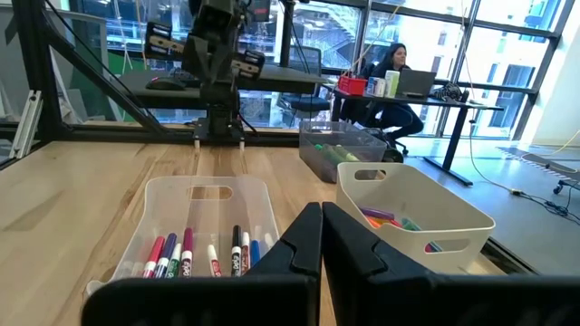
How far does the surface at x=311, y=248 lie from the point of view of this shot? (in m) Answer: 0.07 m
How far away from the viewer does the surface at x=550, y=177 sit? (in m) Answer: 3.44 m
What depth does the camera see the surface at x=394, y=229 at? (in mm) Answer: 306 mm
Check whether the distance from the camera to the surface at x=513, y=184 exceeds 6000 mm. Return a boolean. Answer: false
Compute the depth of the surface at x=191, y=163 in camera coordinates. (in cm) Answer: 61 cm
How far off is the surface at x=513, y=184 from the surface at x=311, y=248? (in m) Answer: 3.81 m
